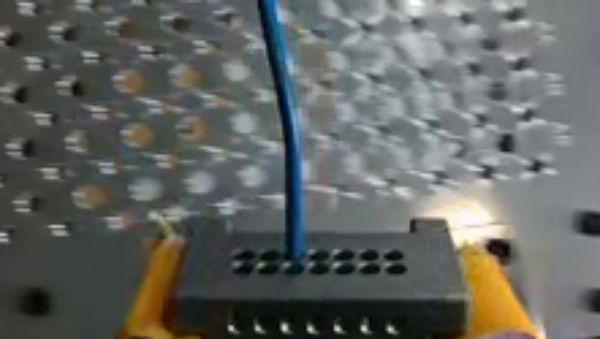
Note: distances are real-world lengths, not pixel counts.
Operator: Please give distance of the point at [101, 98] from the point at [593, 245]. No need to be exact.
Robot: Looks like 0.20 m.
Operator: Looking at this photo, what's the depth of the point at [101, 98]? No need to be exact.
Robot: The depth is 0.30 m.
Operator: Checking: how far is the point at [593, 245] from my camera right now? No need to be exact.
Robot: Close to 0.32 m.
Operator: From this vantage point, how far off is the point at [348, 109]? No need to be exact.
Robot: Estimated at 0.31 m.
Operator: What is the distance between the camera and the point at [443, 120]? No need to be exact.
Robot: Depth: 0.31 m.
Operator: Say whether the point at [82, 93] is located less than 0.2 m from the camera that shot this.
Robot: No
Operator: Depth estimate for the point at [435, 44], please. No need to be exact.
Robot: The depth is 0.31 m.
